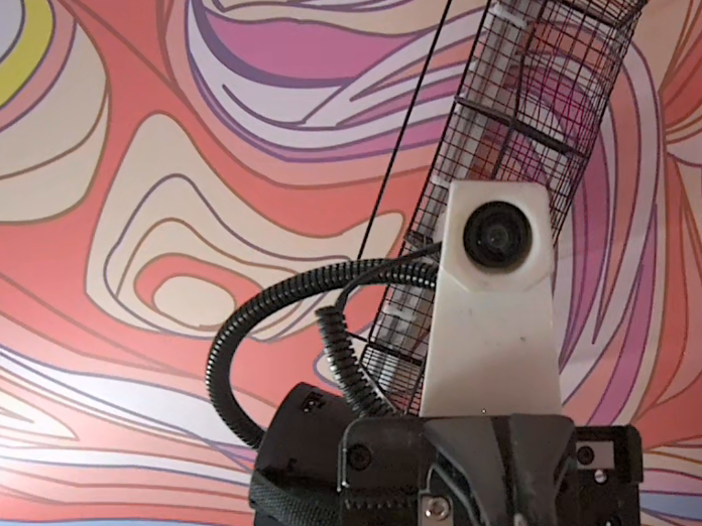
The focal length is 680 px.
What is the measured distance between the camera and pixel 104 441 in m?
0.816

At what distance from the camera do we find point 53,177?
0.799m

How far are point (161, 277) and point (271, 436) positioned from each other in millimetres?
513

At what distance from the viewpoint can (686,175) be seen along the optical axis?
0.635 metres

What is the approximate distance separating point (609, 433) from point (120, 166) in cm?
65.7

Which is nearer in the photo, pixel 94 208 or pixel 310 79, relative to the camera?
pixel 310 79

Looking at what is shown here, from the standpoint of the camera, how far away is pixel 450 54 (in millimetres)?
685

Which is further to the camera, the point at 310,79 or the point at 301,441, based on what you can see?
the point at 310,79

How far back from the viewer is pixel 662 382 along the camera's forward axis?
65.6 cm

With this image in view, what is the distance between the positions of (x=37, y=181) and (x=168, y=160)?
13.4cm

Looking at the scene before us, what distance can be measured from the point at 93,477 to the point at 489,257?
0.721 metres

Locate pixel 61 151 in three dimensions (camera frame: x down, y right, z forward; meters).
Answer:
(-0.096, -0.270, 0.794)

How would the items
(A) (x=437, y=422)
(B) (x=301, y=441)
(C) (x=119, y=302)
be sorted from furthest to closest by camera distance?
(C) (x=119, y=302)
(B) (x=301, y=441)
(A) (x=437, y=422)

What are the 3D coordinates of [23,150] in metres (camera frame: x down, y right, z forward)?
(-0.097, -0.306, 0.804)

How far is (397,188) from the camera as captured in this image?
0.710 meters

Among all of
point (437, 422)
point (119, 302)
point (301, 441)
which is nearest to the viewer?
point (437, 422)

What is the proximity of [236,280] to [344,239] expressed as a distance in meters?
0.120

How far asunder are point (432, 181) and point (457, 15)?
15.4 cm

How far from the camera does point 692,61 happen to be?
0.627m

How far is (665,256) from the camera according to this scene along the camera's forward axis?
0.647 meters

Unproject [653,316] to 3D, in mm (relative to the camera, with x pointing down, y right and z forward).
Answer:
(51, 311, 654)

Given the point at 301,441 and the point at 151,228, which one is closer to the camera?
the point at 301,441

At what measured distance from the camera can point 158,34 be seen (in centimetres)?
76.0
